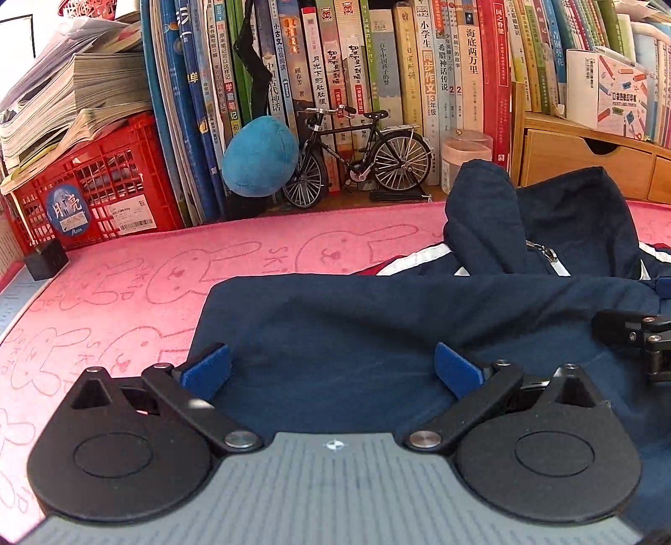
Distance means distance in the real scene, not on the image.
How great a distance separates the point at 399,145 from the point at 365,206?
72 mm

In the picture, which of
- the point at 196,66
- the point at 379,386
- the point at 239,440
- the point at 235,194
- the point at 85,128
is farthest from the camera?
the point at 235,194

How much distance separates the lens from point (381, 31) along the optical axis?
0.245m

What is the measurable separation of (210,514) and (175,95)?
316mm

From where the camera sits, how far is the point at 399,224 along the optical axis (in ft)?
0.863

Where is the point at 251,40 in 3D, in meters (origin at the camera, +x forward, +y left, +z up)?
(0.219, 0.075, 0.210)

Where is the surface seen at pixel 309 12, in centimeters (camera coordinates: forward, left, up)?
(22.1, 2.4, 24.7)

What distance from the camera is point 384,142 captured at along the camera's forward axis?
288 millimetres

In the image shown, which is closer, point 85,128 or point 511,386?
point 511,386

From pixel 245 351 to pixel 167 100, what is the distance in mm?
252

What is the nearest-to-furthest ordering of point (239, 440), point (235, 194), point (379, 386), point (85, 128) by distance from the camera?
1. point (239, 440)
2. point (379, 386)
3. point (85, 128)
4. point (235, 194)

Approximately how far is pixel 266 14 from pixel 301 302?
270 mm

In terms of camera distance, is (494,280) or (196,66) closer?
(494,280)

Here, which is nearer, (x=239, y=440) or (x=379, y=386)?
(x=239, y=440)

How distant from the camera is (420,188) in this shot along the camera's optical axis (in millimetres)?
313

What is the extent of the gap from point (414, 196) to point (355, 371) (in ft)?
0.734

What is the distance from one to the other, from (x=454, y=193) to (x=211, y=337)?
166 mm

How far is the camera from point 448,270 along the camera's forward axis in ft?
0.534

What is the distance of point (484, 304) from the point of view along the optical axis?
13.7 centimetres

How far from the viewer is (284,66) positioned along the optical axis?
0.251m

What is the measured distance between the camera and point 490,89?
24.8cm

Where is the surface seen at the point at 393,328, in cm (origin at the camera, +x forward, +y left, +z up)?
(13.7, -2.6, -2.5)

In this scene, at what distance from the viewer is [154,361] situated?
0.540ft
